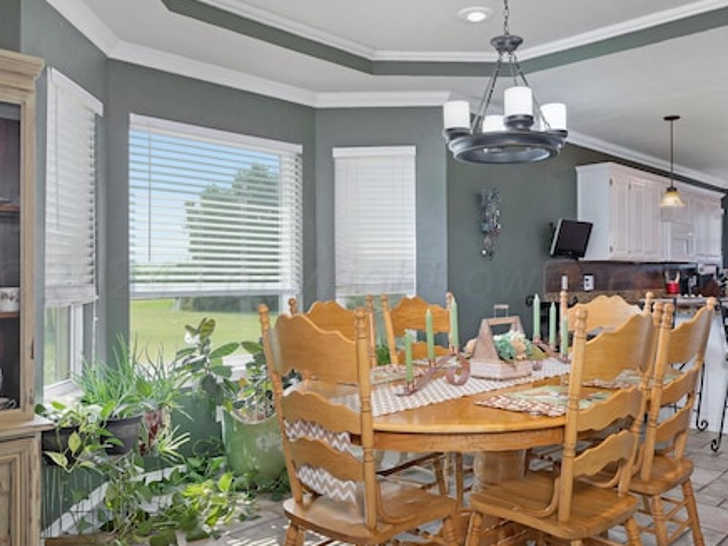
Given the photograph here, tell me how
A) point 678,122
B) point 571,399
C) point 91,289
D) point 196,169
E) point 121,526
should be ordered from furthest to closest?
point 678,122 > point 196,169 > point 91,289 > point 121,526 > point 571,399

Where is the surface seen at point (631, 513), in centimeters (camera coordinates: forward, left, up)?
(198, -83, -75)

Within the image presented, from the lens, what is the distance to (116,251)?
385 cm

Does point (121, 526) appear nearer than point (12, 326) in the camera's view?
No

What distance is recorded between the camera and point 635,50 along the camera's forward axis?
3.79 metres

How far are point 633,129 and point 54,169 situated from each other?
480 centimetres

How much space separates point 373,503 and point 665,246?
638cm

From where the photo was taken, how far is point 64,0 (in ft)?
10.5

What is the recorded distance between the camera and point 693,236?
308 inches

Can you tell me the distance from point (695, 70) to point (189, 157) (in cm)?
329

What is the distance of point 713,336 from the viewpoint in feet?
15.5

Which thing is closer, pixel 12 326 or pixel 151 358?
pixel 12 326

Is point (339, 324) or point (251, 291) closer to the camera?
point (339, 324)

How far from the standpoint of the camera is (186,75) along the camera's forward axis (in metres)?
4.18

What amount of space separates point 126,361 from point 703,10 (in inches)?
144

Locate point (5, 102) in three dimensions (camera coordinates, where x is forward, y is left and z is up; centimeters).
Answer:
(248, 127, 61)

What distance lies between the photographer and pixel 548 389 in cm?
228

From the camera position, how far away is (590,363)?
183cm

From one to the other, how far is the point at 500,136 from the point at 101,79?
2401 mm

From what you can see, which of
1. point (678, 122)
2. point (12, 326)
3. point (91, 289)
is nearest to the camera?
point (12, 326)

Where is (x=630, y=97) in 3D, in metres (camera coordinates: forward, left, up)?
(4.80, -1.99, 1.31)

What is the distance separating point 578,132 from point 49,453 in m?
5.04

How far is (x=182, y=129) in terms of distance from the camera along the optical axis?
13.6 feet
